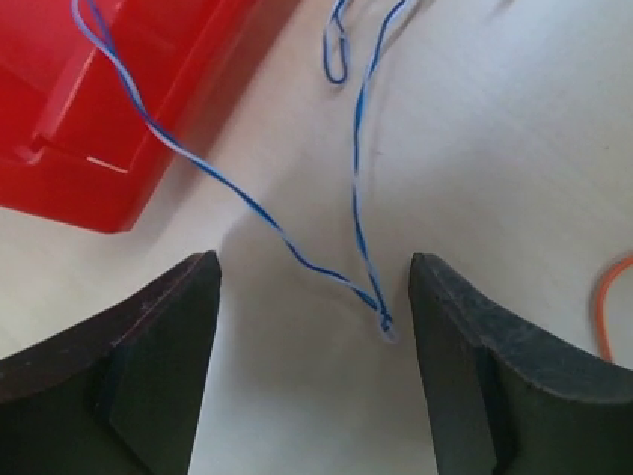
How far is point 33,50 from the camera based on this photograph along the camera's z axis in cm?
16.2

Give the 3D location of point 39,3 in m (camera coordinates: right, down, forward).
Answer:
(-0.076, -0.064, 0.160)

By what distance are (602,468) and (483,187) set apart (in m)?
0.102

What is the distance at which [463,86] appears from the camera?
14.4 cm

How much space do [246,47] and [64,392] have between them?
0.108 meters

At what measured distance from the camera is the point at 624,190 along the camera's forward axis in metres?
0.140

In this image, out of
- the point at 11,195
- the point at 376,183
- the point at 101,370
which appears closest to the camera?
the point at 101,370

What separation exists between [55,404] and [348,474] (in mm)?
110

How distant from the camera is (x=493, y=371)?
7.7 cm

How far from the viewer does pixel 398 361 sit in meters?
0.155

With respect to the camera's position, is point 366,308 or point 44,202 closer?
point 44,202

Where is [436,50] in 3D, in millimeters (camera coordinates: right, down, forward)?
(30, -47, 144)

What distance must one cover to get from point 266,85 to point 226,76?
0.011m

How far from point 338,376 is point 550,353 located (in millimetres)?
83

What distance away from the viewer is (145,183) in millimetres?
132

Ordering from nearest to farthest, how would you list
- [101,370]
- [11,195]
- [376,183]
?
1. [101,370]
2. [11,195]
3. [376,183]

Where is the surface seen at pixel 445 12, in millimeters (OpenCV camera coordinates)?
(32, -56, 143)

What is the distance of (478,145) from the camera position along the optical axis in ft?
0.477

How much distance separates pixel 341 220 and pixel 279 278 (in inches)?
0.89

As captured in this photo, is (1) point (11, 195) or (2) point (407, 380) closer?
(1) point (11, 195)

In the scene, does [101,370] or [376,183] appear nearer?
[101,370]

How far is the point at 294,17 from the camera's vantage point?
0.150 metres

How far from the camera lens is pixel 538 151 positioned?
143 millimetres
